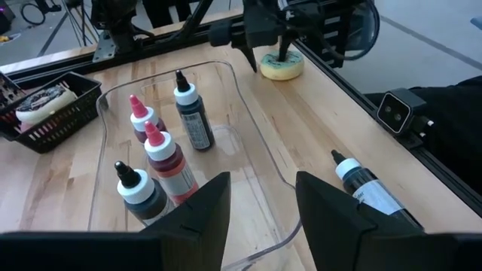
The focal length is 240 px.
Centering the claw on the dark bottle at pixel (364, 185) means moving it 0.12 m right and 0.08 m down.
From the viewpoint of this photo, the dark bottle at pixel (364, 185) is 0.25 m away.
